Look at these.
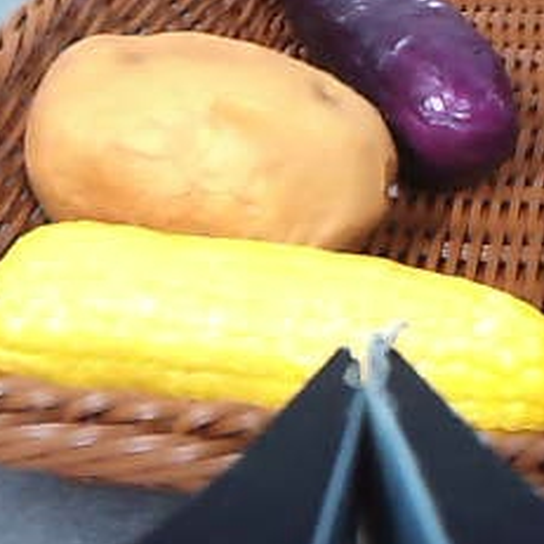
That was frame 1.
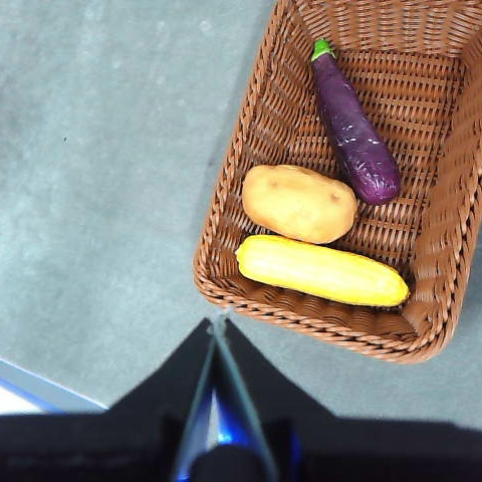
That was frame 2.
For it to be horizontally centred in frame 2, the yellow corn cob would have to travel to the left.
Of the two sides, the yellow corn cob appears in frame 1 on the left.
